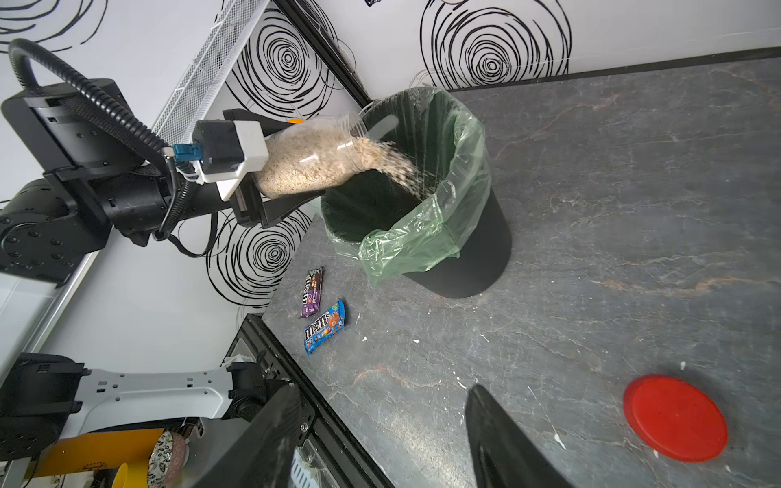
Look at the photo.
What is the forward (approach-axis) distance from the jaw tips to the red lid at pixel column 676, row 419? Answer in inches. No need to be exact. approximately 4 in
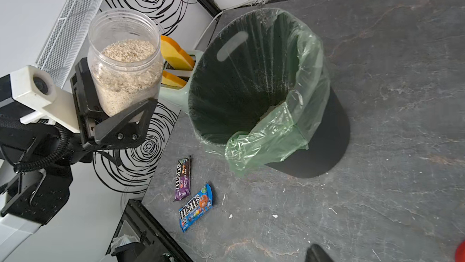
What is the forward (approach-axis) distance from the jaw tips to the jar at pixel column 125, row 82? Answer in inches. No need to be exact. approximately 7 in
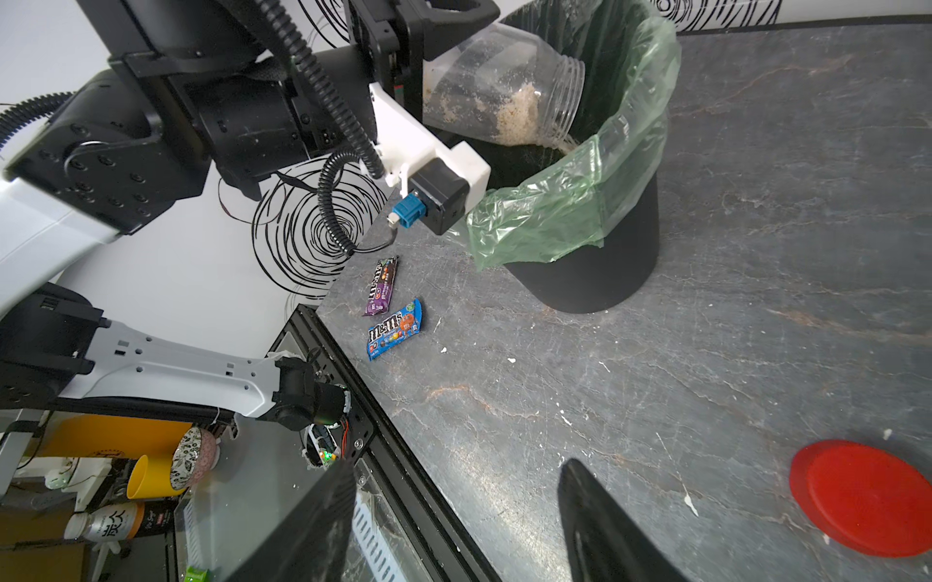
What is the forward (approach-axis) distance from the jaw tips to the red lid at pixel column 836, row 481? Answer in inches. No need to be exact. approximately 4 in
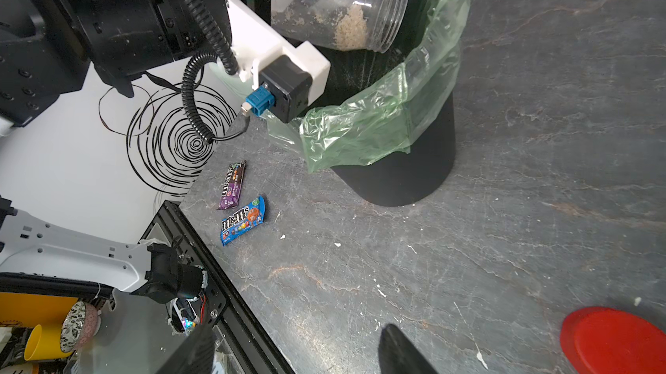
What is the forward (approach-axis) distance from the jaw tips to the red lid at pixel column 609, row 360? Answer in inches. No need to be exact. approximately 3 in
